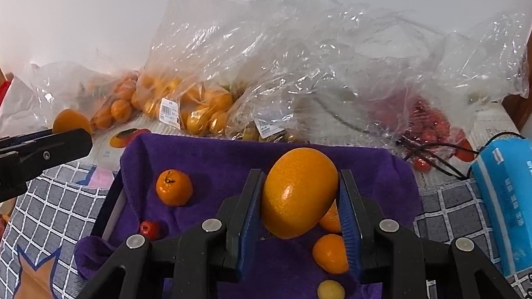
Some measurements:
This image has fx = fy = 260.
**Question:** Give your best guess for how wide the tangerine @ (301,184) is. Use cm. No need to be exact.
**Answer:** Just about 3 centimeters.

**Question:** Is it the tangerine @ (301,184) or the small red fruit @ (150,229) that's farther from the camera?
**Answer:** I think the small red fruit.

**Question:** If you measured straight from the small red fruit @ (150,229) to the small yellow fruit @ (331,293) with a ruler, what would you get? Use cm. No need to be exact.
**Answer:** Looks like 19 centimeters.

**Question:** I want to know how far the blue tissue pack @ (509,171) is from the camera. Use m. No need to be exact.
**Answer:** The depth is 0.20 meters.

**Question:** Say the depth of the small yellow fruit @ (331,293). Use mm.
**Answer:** I'd estimate 177 millimeters.

